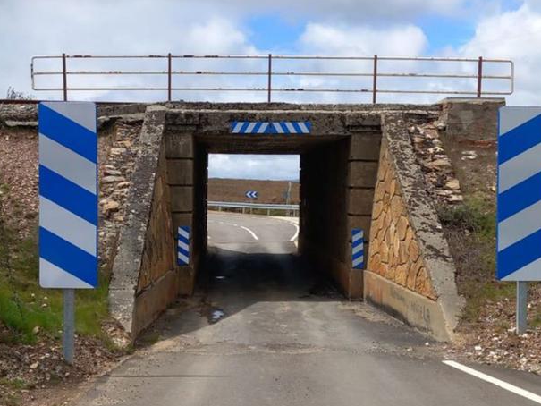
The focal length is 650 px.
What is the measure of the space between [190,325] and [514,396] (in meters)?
6.15

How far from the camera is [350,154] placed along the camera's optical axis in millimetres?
15290

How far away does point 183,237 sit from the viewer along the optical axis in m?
15.1

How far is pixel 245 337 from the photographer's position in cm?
994

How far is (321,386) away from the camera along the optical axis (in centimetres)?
653

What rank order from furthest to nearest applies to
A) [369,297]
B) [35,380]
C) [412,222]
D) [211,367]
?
1. [369,297]
2. [412,222]
3. [211,367]
4. [35,380]

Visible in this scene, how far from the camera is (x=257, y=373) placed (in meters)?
7.10

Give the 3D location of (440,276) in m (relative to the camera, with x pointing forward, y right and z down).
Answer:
(10.57, 2.70, 1.18)

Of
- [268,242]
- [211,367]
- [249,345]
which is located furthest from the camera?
[268,242]

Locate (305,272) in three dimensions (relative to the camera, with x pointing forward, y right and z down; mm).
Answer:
(19631, 1040, 2081)

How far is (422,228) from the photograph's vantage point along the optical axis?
38.8 ft

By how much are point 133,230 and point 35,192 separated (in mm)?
2888

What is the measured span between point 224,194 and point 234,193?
144 centimetres

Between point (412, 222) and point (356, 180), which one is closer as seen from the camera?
point (412, 222)

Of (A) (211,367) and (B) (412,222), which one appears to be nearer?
(A) (211,367)

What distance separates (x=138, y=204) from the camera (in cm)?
1179

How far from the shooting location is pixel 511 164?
27.7ft

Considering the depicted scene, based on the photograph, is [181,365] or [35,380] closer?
[35,380]

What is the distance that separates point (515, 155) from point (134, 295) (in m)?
5.58

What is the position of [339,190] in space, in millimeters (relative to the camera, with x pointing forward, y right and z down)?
(16895, 1765, -311)

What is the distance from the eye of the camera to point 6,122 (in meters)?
15.9

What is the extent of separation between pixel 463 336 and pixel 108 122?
10.1 meters

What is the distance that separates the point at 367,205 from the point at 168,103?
5.43m
